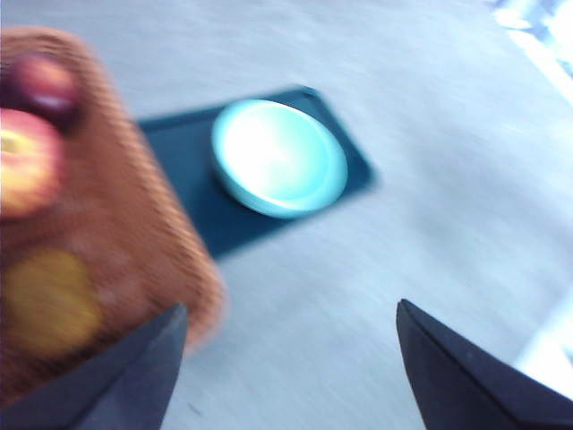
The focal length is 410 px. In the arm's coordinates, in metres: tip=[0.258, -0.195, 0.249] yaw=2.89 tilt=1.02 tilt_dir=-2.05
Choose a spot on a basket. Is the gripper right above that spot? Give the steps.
Basket: pixel (118, 217)
Spot straight below the gripper: (188, 428)
Error right in the image ≈ -0.083 m
Error up in the image ≈ 0.145 m
Image right, in the arm's axes = (cos(yaw), sin(yaw)) = (cos(2.89), sin(2.89)) = (-0.969, 0.249)
Image up, in the arm's axes = (-sin(yaw), cos(yaw)) = (-0.249, -0.969)
Move = error right · image right + error up · image up = -0.083 · (-0.969, 0.249) + 0.145 · (-0.249, -0.969) = (0.044, -0.161) m
Target = tip + move = (0.258, -0.195) + (0.044, -0.161) = (0.302, -0.356) m
Length of the move = √(0.044² + (-0.161)²) = 0.167 m
Lined up (within 0.02 m)? 0.167 ≥ 0.02, so no
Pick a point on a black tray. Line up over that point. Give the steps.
Black tray: pixel (180, 136)
Spot straight below the gripper: (188, 428)
Error right in the image ≈ -0.050 m
Error up in the image ≈ 0.259 m
Image right, in the arm's axes = (cos(yaw), sin(yaw)) = (cos(2.89), sin(2.89)) = (-0.969, 0.249)
Image up, in the arm's axes = (-sin(yaw), cos(yaw)) = (-0.249, -0.969)
Move = error right · image right + error up · image up = -0.050 · (-0.969, 0.249) + 0.259 · (-0.249, -0.969) = (-0.016, -0.263) m
Target = tip + move = (0.258, -0.195) + (-0.016, -0.263) = (0.242, -0.458) m
Length of the move = √((-0.016)² + (-0.263)²) = 0.263 m
Lined up before moving (within 0.02 m)? 0.263 ≥ 0.02, so no
